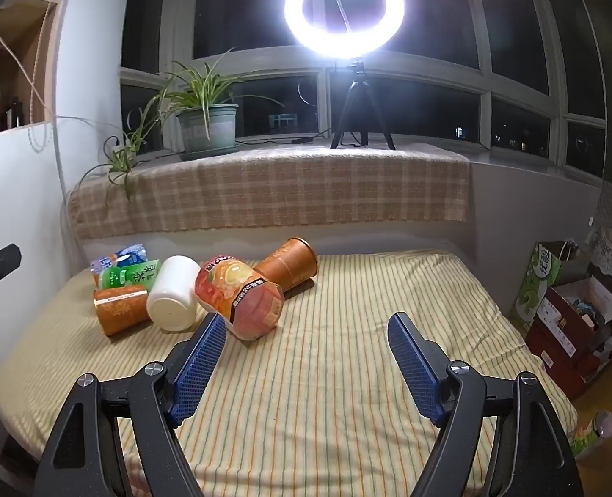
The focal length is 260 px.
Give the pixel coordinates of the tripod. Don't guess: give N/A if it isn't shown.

(358,88)

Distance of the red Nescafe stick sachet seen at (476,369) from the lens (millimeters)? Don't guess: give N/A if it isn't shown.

N/A

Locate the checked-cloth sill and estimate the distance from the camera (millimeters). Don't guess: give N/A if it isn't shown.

(269,189), 453 mm

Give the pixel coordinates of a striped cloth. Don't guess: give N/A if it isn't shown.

(333,346)

